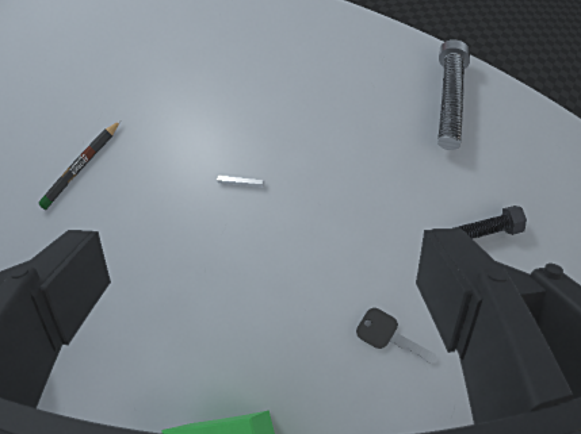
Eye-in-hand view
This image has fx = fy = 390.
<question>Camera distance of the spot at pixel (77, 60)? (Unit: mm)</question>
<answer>Depth: 369 millimeters.</answer>
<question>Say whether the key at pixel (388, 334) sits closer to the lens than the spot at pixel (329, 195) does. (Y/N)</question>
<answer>Y</answer>
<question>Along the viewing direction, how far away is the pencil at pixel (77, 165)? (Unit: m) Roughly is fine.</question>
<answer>Estimated at 0.29 meters.</answer>
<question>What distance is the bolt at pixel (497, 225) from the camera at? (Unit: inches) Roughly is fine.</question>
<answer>8 inches or so.</answer>
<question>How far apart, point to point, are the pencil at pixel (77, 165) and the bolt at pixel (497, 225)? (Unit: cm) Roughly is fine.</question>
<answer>Around 32 centimeters.</answer>
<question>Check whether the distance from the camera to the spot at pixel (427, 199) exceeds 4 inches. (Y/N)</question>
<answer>Y</answer>
